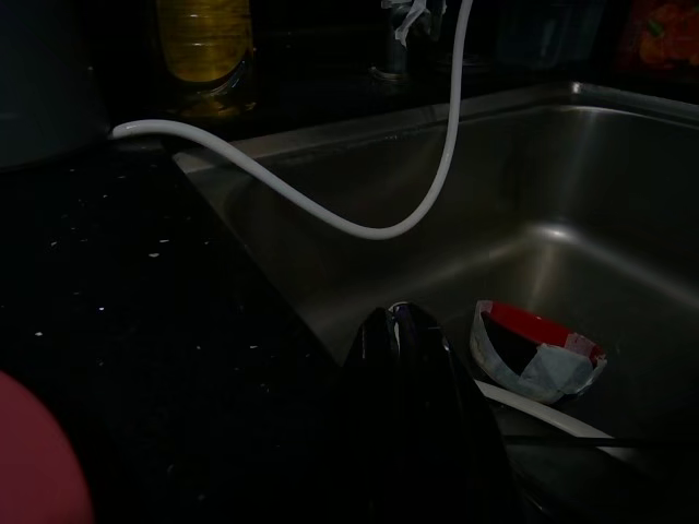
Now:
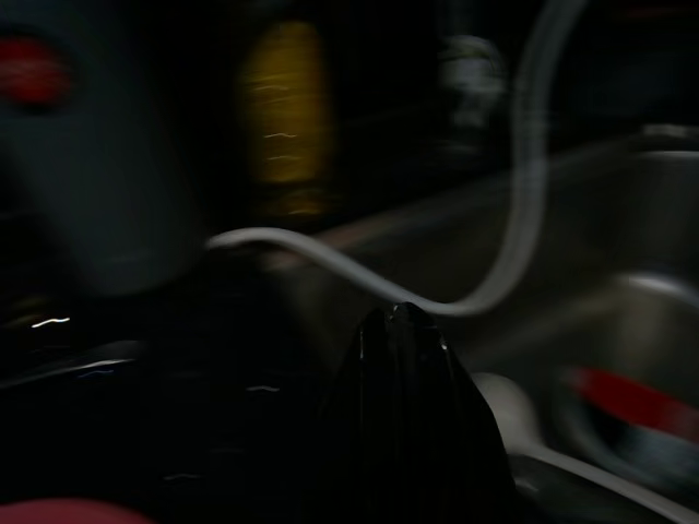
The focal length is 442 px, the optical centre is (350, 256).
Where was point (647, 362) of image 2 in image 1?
[545, 302]
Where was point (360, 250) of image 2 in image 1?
[281, 163]
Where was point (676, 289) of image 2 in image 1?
[573, 239]
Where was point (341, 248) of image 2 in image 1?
[258, 158]
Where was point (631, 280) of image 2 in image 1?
[533, 228]
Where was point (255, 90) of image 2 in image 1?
out of view
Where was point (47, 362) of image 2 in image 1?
out of view
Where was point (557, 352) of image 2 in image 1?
[467, 291]
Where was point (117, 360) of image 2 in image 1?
out of view
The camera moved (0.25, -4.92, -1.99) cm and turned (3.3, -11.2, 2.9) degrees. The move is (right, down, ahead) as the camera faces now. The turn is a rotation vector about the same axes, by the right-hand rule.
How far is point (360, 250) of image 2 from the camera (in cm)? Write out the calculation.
Match in image 1: (281, 163)
Lens distortion: small
With the camera's turn undone = (281, 163) rotated by (-3.3, 11.2, -2.9) degrees = (364, 192)
Shift in y = 192 - 250 = -58 px
Pixels from centre = 192 - 256 = -64 px
Depth = (focal length * move down - pixels from centre * move ahead) / shift = (442 * (-4.92) - (-64) * (-1.99)) / (-58) = (-2174.64 - 127.36) / (-58) = -2302 / (-58) = 39.7 cm
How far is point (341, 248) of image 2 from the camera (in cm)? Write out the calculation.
Match in image 1: (258, 158)
Lens distortion: small
With the camera's turn undone = (258, 158) rotated by (-3.3, 11.2, -2.9) degrees = (342, 189)
Shift in y = 189 - 248 = -59 px
Pixels from centre = 189 - 256 = -67 px
Depth = (focal length * move down - pixels from centre * move ahead) / shift = (442 * (-4.92) - (-67) * (-1.99)) / (-59) = (-2174.64 - 133.33) / (-59) = -2307.97 / (-59) = 39.1 cm
